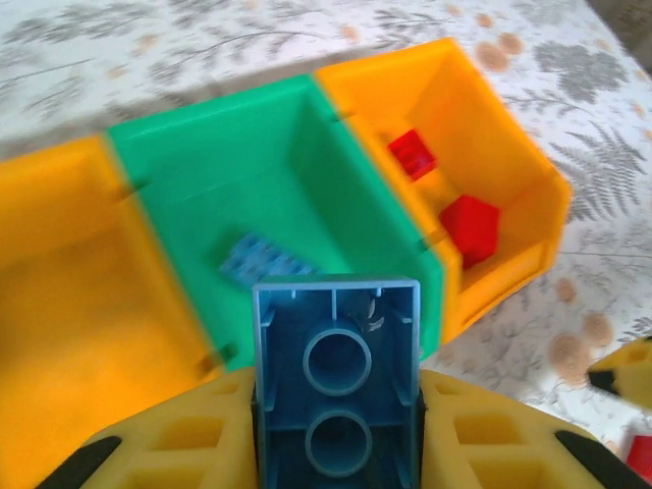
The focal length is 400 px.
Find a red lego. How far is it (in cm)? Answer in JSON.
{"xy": [470, 219], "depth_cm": 28.3}
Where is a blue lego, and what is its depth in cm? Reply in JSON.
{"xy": [336, 338], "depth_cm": 8.5}
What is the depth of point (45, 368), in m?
0.213
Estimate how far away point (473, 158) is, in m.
0.296
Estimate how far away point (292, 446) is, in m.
0.080
